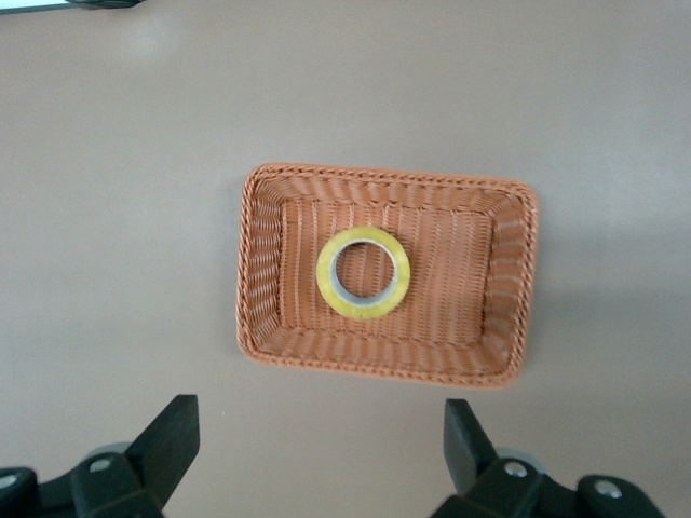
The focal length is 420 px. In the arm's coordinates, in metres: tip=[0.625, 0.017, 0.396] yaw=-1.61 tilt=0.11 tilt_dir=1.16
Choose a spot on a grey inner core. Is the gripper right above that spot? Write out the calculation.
Grey inner core: pixel (358, 301)
Spot straight below the gripper: (370, 298)
Error right in the image ≈ -0.015 m
Error up in the image ≈ -0.004 m
Image right, in the arm's axes = (cos(yaw), sin(yaw)) = (cos(-1.61), sin(-1.61)) = (-0.039, -0.999)
Image up, in the arm's axes = (-sin(yaw), cos(yaw)) = (0.999, -0.039)
Move = error right × image right + error up × image up = -0.015 × (-0.039, -0.999) + (-0.004) × (0.999, -0.039) = (-0.003, 0.015) m
Goal = tip + move = (0.625, 0.017) + (-0.003, 0.015) = (0.622, 0.032) m
Distance to move = √((-0.003)² + 0.015²) = 0.015 m
Lined up (within 0.02 m)? 0.015 < 0.02, so yes
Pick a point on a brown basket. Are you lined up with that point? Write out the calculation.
Brown basket: pixel (466, 229)
Spot straight below the gripper: (370, 298)
Error right in the image ≈ 0.123 m
Error up in the image ≈ 0.085 m
Image right, in the arm's axes = (cos(yaw), sin(yaw)) = (cos(-1.61), sin(-1.61)) = (-0.039, -0.999)
Image up, in the arm's axes = (-sin(yaw), cos(yaw)) = (0.999, -0.039)
Move = error right × image right + error up × image up = 0.123 × (-0.039, -0.999) + 0.085 × (0.999, -0.039) = (0.080, -0.126) m
Goal = tip + move = (0.625, 0.017) + (0.080, -0.126) = (0.705, -0.109) m
Distance to move = √(0.080² + (-0.126)²) = 0.149 m
Lined up (within 0.02 m)? 0.149 ≥ 0.02, so no
